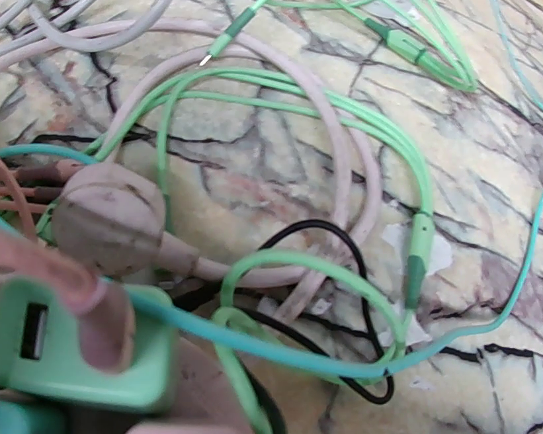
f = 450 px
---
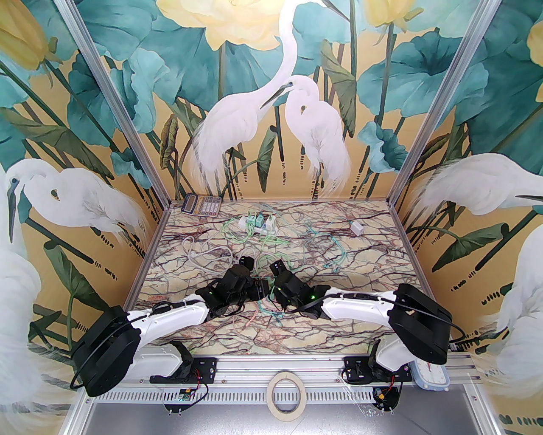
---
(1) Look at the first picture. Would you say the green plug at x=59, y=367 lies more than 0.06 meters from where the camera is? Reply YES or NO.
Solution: YES.
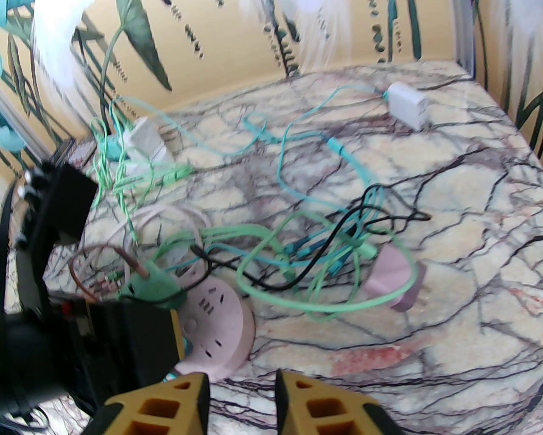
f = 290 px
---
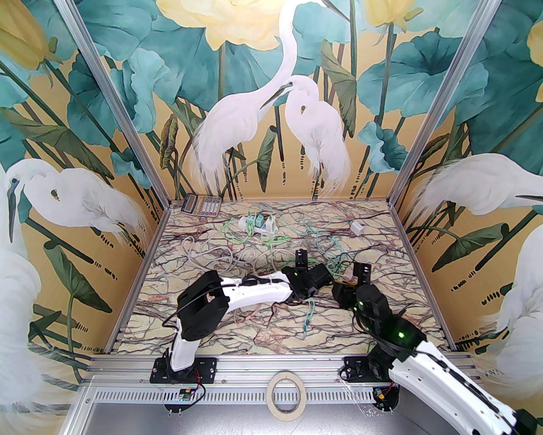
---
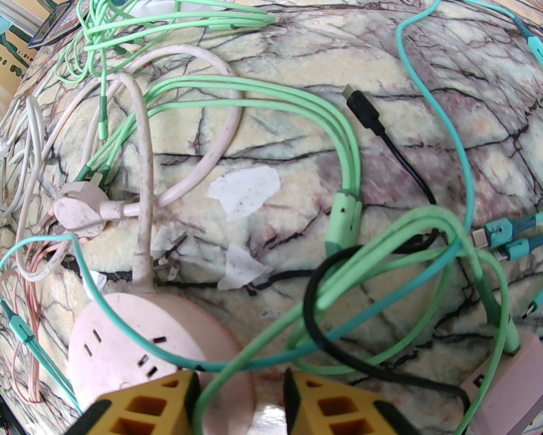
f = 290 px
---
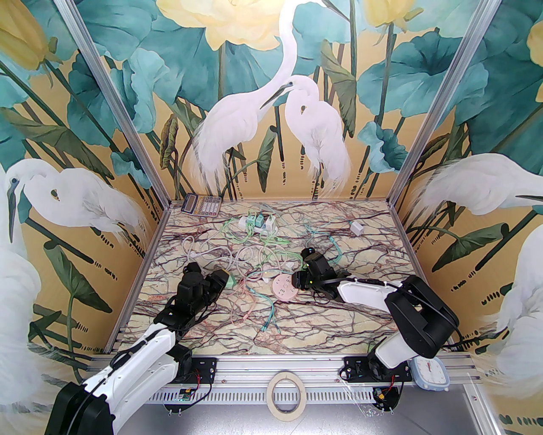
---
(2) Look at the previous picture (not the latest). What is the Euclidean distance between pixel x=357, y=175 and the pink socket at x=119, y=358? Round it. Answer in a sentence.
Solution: The pink socket at x=119, y=358 lies at a distance from pixel x=357, y=175 of about 0.13 meters.
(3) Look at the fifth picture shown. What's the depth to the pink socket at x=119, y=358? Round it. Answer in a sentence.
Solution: The camera's distance to the pink socket at x=119, y=358 comes out to 0.11 meters.
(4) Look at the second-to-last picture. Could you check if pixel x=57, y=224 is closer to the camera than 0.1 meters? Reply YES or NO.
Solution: NO.
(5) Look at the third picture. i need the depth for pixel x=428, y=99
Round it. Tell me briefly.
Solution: The depth at pixel x=428, y=99 is 0.34 meters.
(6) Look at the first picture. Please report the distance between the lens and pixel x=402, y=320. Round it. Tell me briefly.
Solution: The camera is separated from pixel x=402, y=320 by 0.17 meters.
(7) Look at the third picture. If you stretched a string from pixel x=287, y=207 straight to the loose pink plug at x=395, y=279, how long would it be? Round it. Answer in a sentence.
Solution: Taking depth into account, pixel x=287, y=207 and the loose pink plug at x=395, y=279 are 0.15 meters apart.
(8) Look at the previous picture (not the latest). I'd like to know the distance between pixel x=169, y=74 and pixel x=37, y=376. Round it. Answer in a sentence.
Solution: Taking depth into account, pixel x=169, y=74 and pixel x=37, y=376 are 0.28 meters apart.
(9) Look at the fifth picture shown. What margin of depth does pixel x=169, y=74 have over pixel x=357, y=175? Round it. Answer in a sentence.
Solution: From the camera, pixel x=169, y=74 is more distant than pixel x=357, y=175 by 0.06 meters.
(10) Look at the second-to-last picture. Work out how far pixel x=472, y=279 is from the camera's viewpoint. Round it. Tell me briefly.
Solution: The camera sees pixel x=472, y=279 at a depth of 0.09 meters.
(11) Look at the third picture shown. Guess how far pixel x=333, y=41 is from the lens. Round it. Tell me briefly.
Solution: Pixel x=333, y=41 appears at a camera distance of 0.45 meters.
